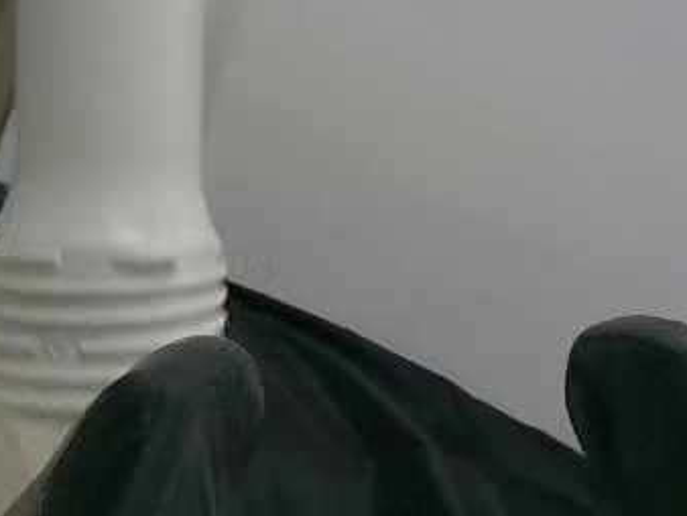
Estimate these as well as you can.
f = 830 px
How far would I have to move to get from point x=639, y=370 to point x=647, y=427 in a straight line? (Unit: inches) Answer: ~0.3 in.
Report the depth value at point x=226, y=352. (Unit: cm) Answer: ~9.4 cm.
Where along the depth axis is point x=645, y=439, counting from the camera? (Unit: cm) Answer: ~8.3 cm.
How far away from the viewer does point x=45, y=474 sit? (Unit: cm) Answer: ~7.1 cm.
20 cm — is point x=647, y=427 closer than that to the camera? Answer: Yes.
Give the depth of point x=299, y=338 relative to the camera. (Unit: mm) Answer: ~613 mm.
